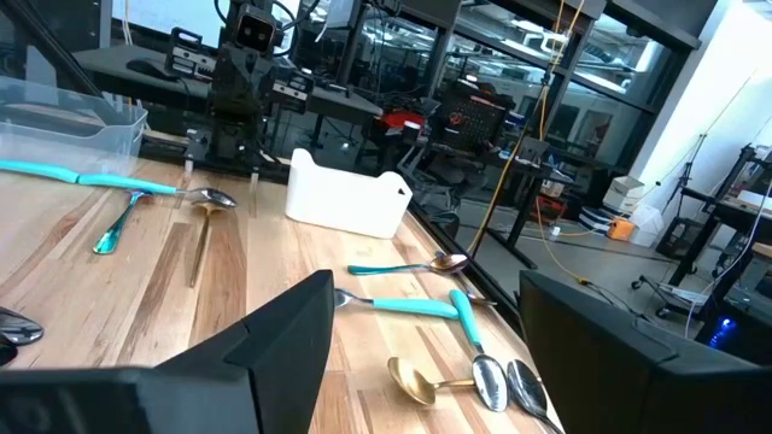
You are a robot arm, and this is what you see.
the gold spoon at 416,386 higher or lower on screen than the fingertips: Lower.
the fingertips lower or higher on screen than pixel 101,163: Lower.
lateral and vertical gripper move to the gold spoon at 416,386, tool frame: Right 0.9 cm / down 19.5 cm.
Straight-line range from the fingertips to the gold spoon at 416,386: 25.4 cm.
